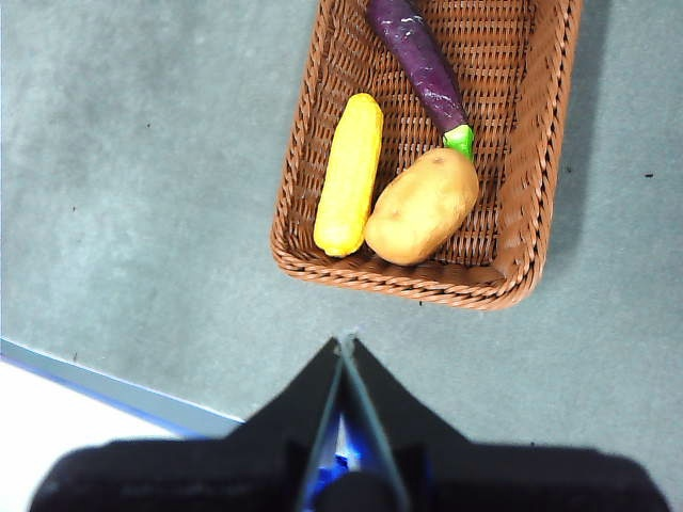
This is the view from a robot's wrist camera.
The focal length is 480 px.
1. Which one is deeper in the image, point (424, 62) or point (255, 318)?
Point (255, 318)
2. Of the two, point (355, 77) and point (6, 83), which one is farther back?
Point (6, 83)
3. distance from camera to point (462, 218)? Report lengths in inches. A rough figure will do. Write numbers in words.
Thirteen inches
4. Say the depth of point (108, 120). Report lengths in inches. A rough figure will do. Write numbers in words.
Twenty-one inches
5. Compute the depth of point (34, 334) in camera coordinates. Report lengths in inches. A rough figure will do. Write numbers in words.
Twenty inches
